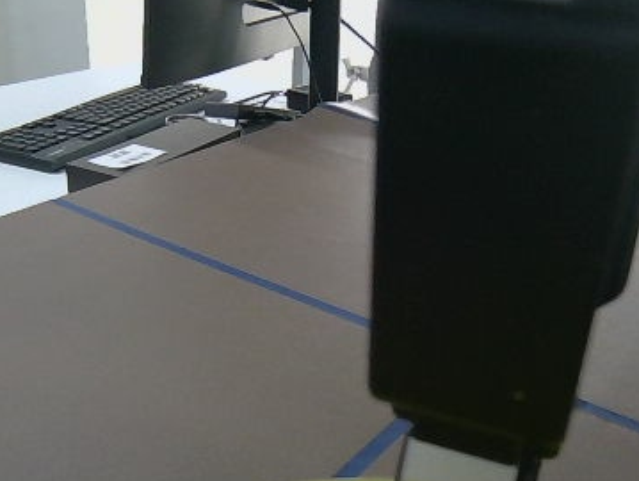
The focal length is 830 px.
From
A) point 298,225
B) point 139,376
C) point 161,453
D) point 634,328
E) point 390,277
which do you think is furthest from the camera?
point 298,225

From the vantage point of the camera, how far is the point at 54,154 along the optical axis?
1028 millimetres

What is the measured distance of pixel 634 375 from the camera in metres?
0.514

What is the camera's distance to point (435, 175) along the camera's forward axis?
130 millimetres

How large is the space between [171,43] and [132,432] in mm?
575

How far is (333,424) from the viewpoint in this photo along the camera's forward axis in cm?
45.1

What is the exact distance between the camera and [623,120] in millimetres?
117

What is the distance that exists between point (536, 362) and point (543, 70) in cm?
4.8

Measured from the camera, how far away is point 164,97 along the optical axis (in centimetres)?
128.4

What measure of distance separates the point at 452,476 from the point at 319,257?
0.498 m

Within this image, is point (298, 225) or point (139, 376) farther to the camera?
point (298, 225)

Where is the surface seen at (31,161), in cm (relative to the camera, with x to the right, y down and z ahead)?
(-34.9, -9.5, 101.7)

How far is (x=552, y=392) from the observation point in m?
0.137

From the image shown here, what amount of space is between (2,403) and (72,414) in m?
0.040

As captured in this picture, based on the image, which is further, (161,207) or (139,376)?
(161,207)

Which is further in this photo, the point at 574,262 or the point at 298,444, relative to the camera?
the point at 298,444

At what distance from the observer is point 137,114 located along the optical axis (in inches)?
47.15

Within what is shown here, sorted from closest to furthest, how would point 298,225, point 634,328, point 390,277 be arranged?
point 390,277, point 634,328, point 298,225

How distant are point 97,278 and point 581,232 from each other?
0.511m

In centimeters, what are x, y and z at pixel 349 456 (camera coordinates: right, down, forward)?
(1.6, 11.4, 42.8)

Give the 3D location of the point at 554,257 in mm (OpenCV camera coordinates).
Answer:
(37, 3, 129)

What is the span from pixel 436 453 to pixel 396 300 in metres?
0.034

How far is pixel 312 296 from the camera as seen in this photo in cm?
58.6
